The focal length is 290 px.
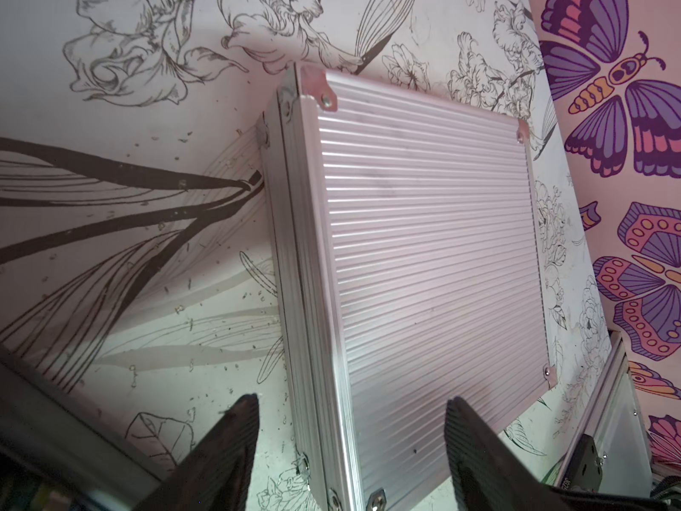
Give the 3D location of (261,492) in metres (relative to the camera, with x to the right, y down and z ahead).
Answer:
(-0.045, 0.126, 0.168)

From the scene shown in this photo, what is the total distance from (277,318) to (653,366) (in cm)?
65.4

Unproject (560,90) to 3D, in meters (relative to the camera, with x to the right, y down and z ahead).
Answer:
(0.340, -0.239, 0.419)

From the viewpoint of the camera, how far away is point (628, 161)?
387 mm

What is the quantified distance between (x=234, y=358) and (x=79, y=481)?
0.243ft

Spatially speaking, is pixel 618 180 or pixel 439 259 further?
pixel 618 180

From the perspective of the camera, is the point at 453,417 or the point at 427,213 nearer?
the point at 453,417

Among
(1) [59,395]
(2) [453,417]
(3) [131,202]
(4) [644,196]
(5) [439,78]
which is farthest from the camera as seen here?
(4) [644,196]

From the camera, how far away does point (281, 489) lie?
17.4 cm

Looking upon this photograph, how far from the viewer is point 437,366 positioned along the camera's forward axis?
15.8 cm

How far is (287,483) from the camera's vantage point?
0.577 ft

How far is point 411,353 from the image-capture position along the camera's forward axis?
0.148m

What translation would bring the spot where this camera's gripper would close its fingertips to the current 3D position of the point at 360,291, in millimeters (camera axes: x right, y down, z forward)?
(4, -33, 39)

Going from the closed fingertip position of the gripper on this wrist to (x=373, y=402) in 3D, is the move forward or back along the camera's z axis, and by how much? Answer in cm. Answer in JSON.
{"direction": "forward", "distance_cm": 3.9}

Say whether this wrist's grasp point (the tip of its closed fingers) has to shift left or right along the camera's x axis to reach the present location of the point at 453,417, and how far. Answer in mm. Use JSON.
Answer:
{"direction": "right", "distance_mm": 31}

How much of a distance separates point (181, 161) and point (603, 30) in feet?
1.769

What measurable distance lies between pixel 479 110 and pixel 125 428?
0.265m

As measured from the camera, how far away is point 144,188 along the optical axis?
0.477 feet

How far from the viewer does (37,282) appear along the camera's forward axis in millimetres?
126

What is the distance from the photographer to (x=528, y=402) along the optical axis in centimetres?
20.3

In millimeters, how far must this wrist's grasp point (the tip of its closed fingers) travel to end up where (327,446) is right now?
57

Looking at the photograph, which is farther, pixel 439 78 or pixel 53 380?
pixel 439 78

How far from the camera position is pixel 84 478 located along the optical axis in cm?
9.5

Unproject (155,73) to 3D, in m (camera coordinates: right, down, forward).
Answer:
(-0.094, -0.088, 0.150)

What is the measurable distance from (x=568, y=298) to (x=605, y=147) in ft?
0.720

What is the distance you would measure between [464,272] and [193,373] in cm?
16.2

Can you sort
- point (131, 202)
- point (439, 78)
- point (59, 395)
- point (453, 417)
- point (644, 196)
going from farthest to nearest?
point (644, 196), point (439, 78), point (131, 202), point (59, 395), point (453, 417)
